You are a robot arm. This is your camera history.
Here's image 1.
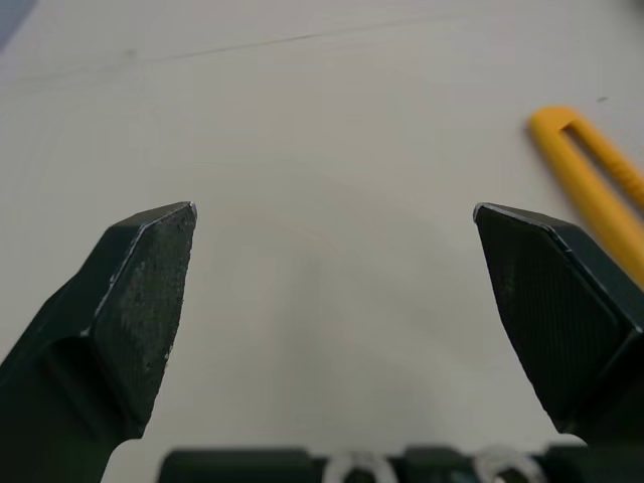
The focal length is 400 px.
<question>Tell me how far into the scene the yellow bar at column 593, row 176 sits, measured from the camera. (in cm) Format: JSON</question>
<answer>{"value_cm": 17.3}</answer>
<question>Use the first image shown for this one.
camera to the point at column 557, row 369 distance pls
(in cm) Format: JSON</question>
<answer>{"value_cm": 6.8}</answer>
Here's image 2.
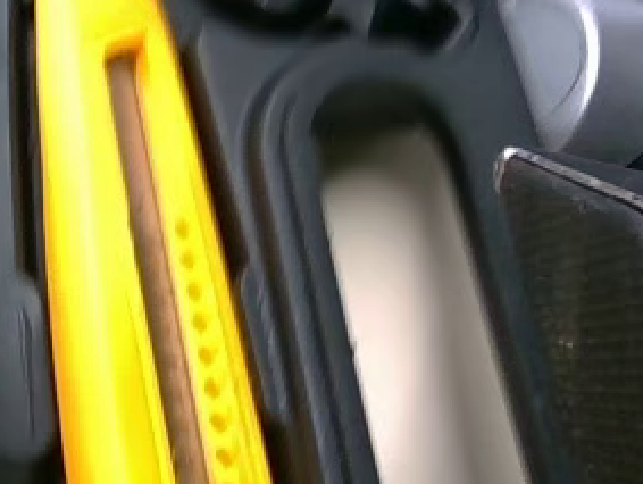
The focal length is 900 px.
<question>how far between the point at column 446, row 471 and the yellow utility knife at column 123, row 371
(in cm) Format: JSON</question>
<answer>{"value_cm": 6.4}</answer>
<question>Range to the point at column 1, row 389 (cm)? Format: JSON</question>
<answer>{"value_cm": 12.3}</answer>
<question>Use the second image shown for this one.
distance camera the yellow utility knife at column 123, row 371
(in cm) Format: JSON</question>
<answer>{"value_cm": 12.2}</answer>
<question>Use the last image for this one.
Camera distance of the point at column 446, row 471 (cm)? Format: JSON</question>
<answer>{"value_cm": 15.8}</answer>
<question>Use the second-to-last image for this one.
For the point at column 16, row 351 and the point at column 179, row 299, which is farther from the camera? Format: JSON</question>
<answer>{"value": "point at column 179, row 299"}</answer>
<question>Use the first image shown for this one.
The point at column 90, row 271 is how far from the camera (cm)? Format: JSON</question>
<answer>{"value_cm": 6.2}</answer>
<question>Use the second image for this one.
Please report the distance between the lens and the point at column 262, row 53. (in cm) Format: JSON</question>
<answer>{"value_cm": 15.3}</answer>
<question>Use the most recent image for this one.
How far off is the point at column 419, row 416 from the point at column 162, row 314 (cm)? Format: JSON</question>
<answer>{"value_cm": 5.3}</answer>
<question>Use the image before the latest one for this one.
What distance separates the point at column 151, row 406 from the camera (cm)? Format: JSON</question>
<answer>{"value_cm": 7.2}</answer>
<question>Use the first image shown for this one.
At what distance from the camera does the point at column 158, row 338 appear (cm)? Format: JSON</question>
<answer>{"value_cm": 7.5}</answer>
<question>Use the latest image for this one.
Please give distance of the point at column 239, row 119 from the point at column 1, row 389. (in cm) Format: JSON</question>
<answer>{"value_cm": 5.7}</answer>
